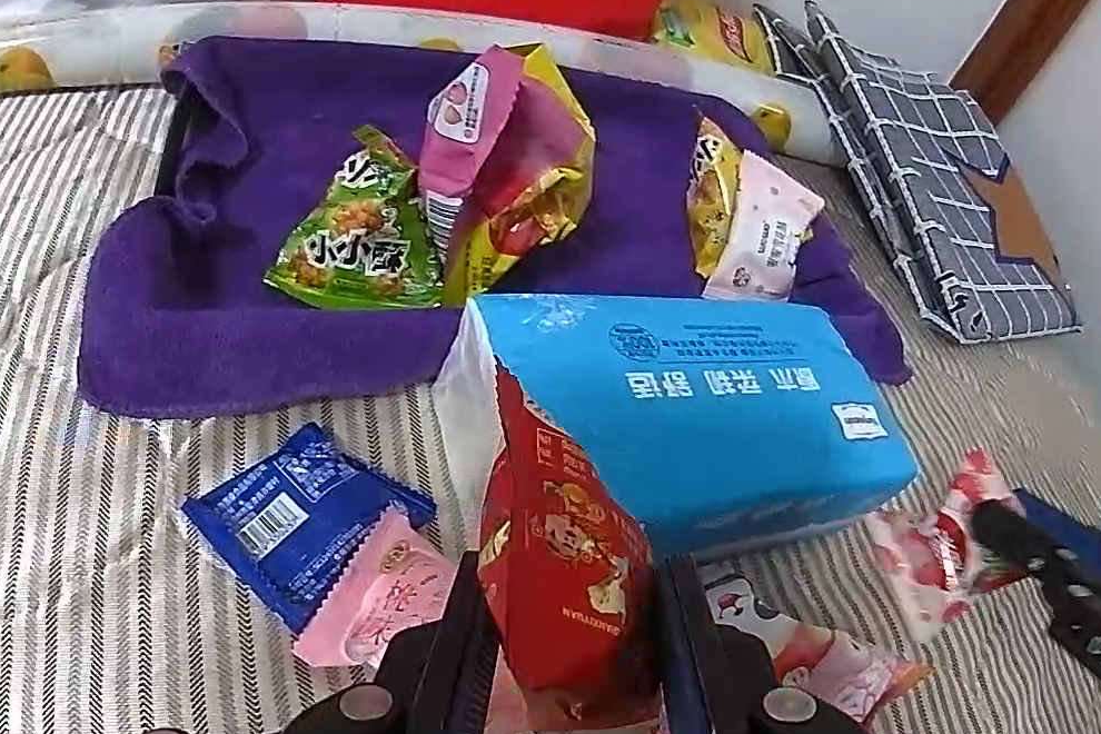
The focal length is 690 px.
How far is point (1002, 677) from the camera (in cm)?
26.0
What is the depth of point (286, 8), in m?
0.302
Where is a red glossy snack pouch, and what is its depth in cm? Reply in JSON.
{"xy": [561, 559], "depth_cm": 9.9}
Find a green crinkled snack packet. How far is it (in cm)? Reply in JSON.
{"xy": [363, 248], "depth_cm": 23.9}
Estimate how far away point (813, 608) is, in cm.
24.7
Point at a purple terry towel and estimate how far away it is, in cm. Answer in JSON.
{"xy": [184, 329], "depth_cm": 18.7}
